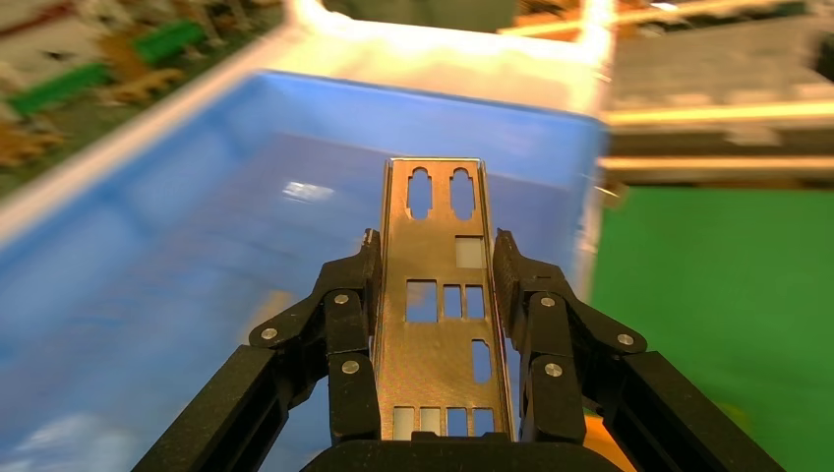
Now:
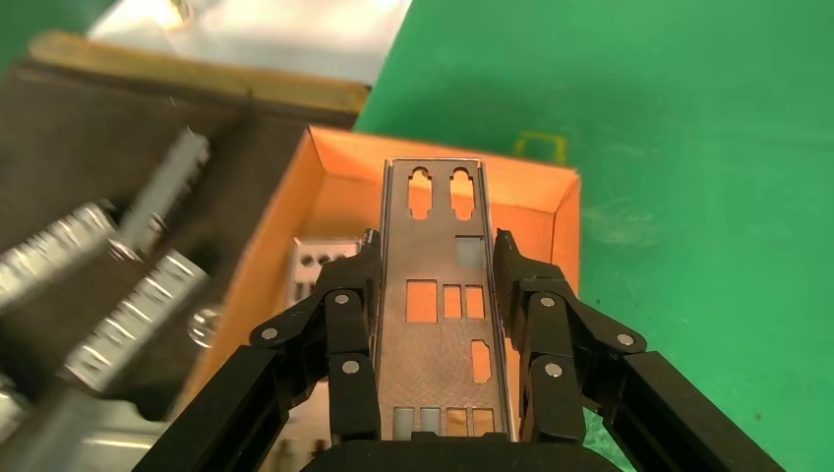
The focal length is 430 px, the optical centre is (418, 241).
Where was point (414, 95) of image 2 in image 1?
hidden
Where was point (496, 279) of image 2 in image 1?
on the gripper
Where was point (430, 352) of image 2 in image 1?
moved
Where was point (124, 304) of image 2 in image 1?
out of view
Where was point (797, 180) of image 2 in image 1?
out of view
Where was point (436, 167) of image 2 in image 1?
moved
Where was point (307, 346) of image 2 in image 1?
on the gripper
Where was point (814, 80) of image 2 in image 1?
out of view
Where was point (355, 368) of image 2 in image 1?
on the gripper
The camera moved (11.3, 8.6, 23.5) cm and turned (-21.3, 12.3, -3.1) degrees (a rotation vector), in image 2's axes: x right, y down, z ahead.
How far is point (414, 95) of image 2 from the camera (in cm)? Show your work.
In image 1: hidden, so can't triangulate
Estimated depth ≈ 36.6 cm
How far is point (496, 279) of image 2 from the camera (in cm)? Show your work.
In image 1: it moves with the camera, so can't triangulate
Estimated depth ≈ 15.3 cm
